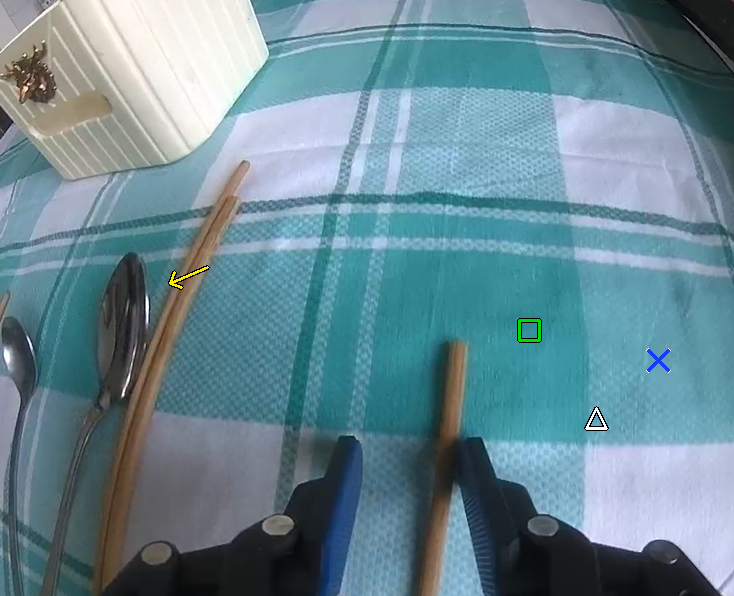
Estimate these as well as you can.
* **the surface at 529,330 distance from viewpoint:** 0.132 m.
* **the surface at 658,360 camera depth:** 0.117 m.
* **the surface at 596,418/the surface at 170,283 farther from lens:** The surface at 170,283.
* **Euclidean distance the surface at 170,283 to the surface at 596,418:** 0.181 m.
